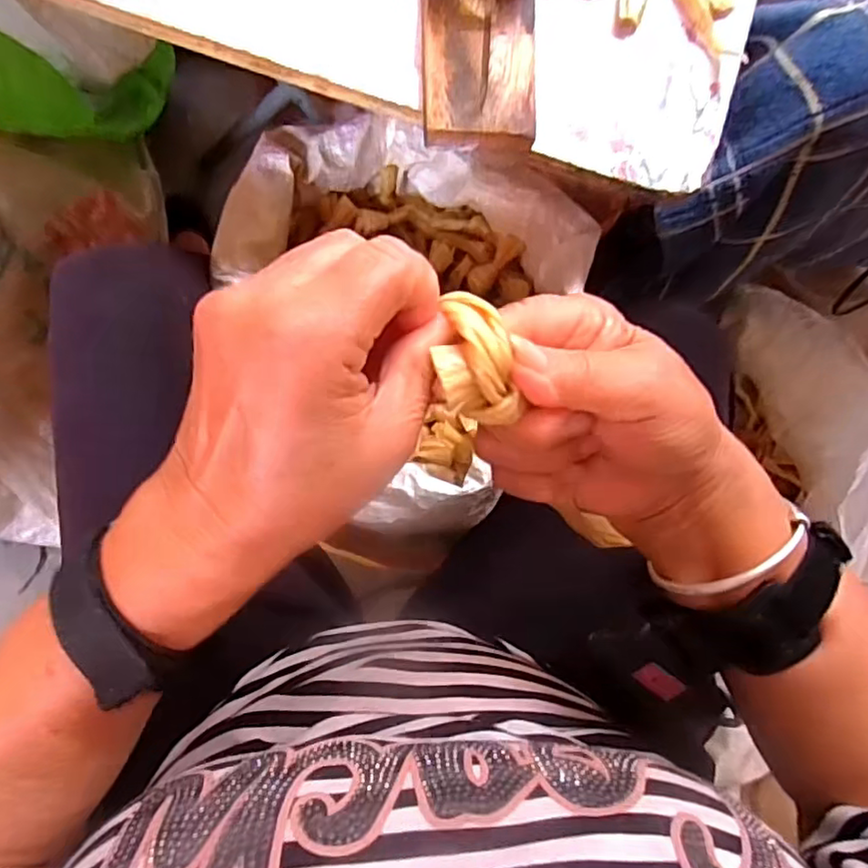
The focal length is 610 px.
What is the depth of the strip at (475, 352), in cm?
20.3
